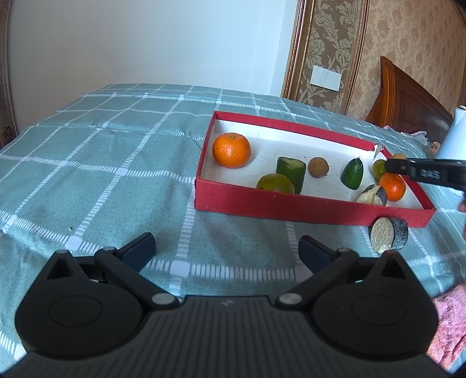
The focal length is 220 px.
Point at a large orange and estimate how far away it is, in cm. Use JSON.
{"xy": [230, 149], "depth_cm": 23.2}
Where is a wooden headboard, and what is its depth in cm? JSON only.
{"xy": [403, 105], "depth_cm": 94.2}
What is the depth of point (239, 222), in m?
0.185
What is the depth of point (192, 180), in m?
0.226
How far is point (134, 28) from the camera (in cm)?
60.3
